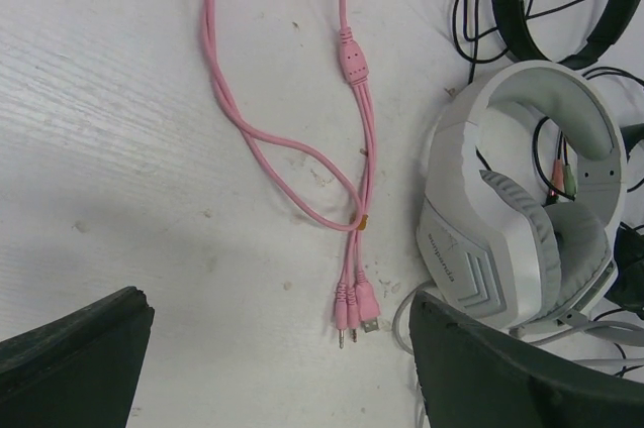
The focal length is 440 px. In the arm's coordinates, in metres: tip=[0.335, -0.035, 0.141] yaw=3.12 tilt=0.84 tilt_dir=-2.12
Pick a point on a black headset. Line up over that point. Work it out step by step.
Black headset: pixel (518, 27)
Where the gripper would land: (177, 239)
Gap right in the picture: about 0.258 m
Gap up in the picture: about 0.150 m
Picture right, in the arm's axes = (cos(yaw), sin(yaw)) = (cos(3.12), sin(3.12)) = (-1.000, 0.022)
Picture up, in the arm's axes = (-sin(yaw), cos(yaw)) = (-0.022, -1.000)
Move = gap right * picture right + gap up * picture up = 0.258 * (-1.000, 0.022) + 0.150 * (-0.022, -1.000) = (-0.261, -0.144) m
New position = tip + move = (0.335, -0.035) + (-0.261, -0.144) = (0.074, -0.179) m
Distance to move = sqrt((-0.261)^2 + (-0.144)^2) = 0.298 m
Lined up before the move (within 0.02 m)? 0.298 >= 0.02, so no
